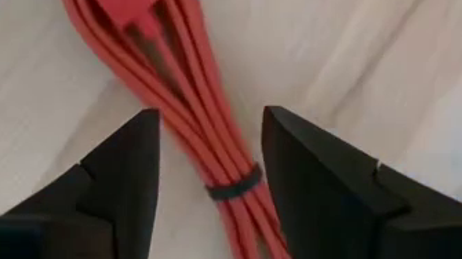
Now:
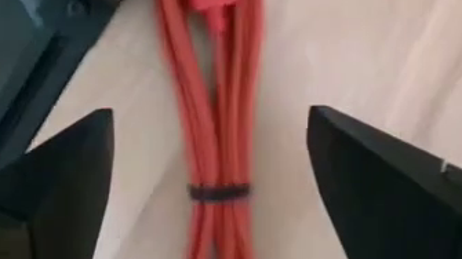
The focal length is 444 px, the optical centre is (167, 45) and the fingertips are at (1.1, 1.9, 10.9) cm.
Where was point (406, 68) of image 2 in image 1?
[351, 19]
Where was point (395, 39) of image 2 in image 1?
out of view
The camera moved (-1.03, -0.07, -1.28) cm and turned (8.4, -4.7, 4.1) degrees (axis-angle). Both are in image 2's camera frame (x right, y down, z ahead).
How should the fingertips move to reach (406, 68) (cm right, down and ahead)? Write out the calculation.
Same point in image 1: (351, 19)
Lens distortion: small, but the parallax is too slight for a reliable depth
Depth ≈ 15.0 cm
Right of the camera = (x - centre x) · depth / focal length = (406 - 167) · 15.0 / 444 = 8.1 cm
Down from the camera = (y - centre y) · depth / focal length = (68 - 45) · 15.0 / 444 = 0.8 cm
From the fingertips = (right, down, depth) - fingertips = (8.1, 0.8, 15.0) - (1.1, 1.9, 10.9) = (7.0, -1.1, 4.1) cm
Would the fingertips close on that exact spot? no
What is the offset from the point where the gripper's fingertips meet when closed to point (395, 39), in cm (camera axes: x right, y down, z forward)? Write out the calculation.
Same point in image 1: out of view, so can't triangulate
Depth ≈ 15.2 cm
Right of the camera = (x - centre x) · depth / focal length = (395 - 167) · 15.2 / 444 = 7.8 cm
Down from the camera = (y - centre y) · depth / focal length = (39 - 45) · 15.2 / 444 = -0.2 cm
From the fingertips = (right, down, depth) - fingertips = (7.8, -0.2, 15.2) - (1.1, 1.9, 10.9) = (6.7, -2.1, 4.3) cm
Would the fingertips close on that exact spot? no
